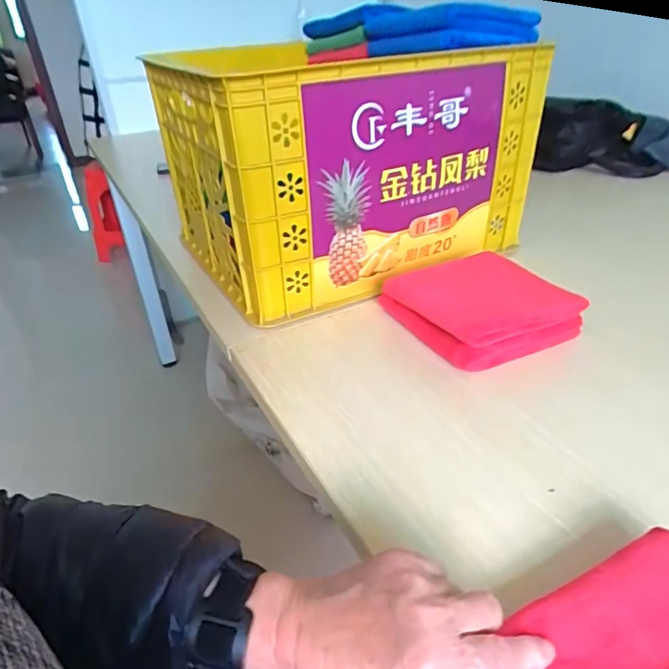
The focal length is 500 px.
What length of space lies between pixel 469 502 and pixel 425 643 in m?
0.164

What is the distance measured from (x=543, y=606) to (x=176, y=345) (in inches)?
85.89

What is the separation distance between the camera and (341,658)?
25.7cm

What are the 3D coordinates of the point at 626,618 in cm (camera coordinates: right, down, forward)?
(16.9, 16.4, 29.0)

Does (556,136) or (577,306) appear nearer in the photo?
(577,306)

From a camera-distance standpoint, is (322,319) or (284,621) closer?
(284,621)

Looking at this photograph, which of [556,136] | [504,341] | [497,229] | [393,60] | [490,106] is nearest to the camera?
[504,341]

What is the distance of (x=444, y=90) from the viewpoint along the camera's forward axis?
636 mm

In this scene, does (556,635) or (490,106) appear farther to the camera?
(490,106)

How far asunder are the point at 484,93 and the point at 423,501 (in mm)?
546

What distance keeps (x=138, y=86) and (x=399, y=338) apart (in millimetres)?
2077

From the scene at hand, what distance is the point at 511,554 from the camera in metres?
0.363

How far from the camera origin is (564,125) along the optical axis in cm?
137.4

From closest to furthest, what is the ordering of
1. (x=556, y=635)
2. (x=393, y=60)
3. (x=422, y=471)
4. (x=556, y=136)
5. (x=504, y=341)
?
(x=556, y=635) < (x=422, y=471) < (x=504, y=341) < (x=393, y=60) < (x=556, y=136)

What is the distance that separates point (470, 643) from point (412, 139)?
567mm

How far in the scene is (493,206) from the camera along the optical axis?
2.564ft

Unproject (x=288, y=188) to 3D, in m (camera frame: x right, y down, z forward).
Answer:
(-0.053, -0.168, 0.579)

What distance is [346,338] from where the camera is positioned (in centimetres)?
63.5

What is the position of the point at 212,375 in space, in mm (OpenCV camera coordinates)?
(-360, 122, 1483)

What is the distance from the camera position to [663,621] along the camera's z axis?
0.288m

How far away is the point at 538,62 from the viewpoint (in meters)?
0.708

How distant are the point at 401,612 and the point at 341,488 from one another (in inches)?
6.21

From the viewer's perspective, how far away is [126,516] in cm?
32.1
